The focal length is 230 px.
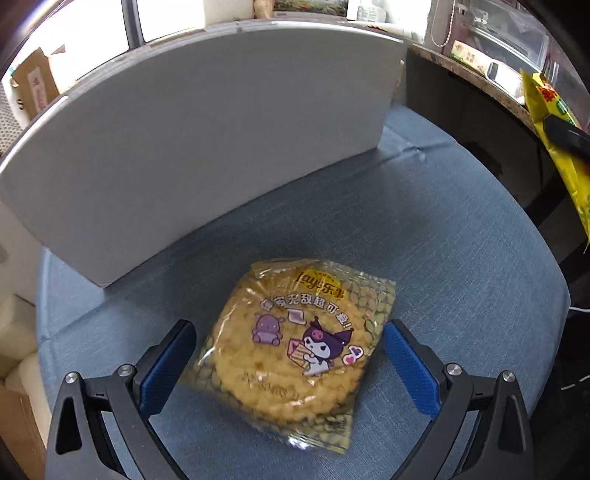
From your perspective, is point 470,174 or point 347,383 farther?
point 470,174

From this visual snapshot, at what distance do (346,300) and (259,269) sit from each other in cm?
4.8

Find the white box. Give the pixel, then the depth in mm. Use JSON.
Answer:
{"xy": [207, 148], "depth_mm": 108}

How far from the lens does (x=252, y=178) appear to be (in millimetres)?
148

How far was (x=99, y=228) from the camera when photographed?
0.314ft

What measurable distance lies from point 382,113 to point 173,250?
211 mm

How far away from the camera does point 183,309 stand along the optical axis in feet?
0.41

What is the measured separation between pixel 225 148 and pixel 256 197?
0.06 metres

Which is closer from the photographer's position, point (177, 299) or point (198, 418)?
point (198, 418)

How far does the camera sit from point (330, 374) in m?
0.09

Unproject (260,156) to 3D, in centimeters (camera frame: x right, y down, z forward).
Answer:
(-2.0, -6.5, 13.7)

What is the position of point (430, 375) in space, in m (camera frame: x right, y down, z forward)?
(0.050, 0.043, 0.063)

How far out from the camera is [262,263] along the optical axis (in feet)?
0.39

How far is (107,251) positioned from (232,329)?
9.8 cm

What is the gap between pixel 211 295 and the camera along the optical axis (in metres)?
0.13

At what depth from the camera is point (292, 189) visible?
6.76 inches

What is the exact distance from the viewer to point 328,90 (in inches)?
4.66

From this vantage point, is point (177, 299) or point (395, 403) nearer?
point (395, 403)
